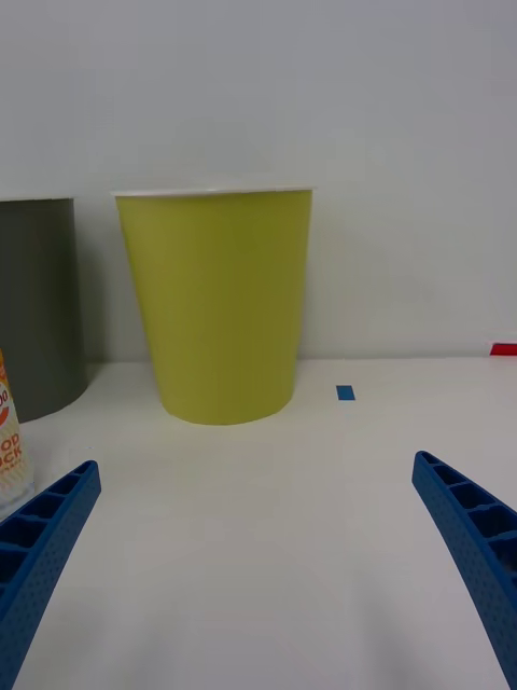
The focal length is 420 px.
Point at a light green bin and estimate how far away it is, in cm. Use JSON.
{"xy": [220, 305], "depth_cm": 38.7}
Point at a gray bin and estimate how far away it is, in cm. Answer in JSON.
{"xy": [38, 305], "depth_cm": 42.9}
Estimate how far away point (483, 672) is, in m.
0.210
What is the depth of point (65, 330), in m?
0.470
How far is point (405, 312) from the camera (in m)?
0.577
